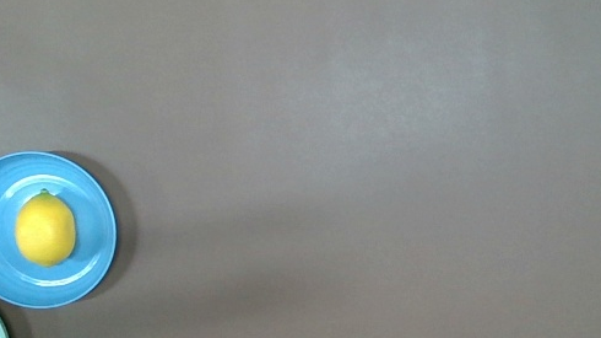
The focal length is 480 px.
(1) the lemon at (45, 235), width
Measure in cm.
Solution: 7.5 cm.
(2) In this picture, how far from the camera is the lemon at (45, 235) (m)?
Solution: 0.553 m.
